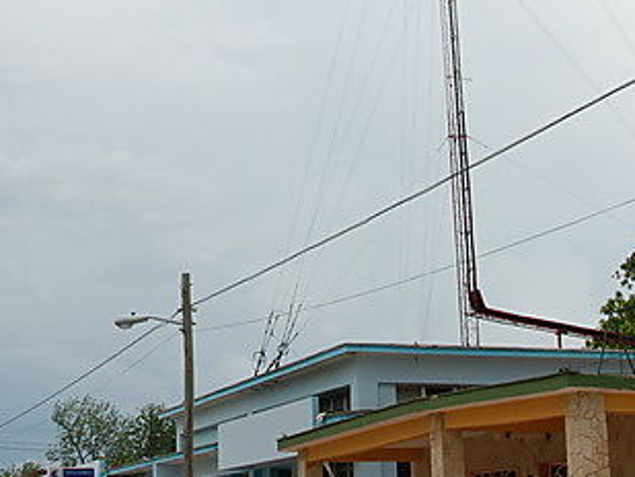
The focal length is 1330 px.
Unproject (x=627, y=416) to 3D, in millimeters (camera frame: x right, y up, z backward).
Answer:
(3757, -2150, -16651)

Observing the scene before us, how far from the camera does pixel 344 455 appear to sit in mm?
21457

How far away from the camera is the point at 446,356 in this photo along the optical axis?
1087 inches

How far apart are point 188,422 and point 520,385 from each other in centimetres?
1213

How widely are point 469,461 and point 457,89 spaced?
659 cm

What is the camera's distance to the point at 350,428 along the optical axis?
66.5 feet

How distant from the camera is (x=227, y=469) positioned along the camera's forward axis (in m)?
32.1

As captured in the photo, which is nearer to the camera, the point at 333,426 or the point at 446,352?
the point at 333,426

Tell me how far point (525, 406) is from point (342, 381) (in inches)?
466

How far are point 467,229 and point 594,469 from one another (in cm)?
917

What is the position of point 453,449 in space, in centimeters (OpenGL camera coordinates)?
(177, -276, -1785)

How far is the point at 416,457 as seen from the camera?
21.7 meters

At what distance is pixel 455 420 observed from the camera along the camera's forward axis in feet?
57.6

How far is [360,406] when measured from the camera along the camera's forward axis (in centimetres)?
2696

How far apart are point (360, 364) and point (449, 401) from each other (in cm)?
978

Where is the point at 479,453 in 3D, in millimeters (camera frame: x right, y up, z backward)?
(2444, -3248, -20647)

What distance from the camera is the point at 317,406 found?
28711 millimetres

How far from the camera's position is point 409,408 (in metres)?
18.4

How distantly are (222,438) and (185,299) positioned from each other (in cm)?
577
